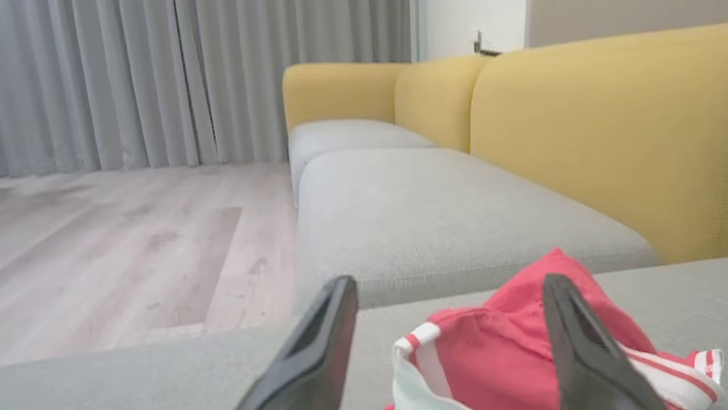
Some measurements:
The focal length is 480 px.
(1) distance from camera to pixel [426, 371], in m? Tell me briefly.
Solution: Pixel [426, 371] lies at roughly 0.18 m from the camera.
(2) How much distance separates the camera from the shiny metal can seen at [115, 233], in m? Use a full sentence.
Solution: I can't tell, because I don't see any shiny metal can.
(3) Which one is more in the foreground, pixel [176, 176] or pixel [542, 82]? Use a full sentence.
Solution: In this photo, of pixel [176, 176] and pixel [542, 82], the one closer to the camera is pixel [542, 82].
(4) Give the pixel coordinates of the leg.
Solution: I don't see a leg.
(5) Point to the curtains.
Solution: [165, 17]
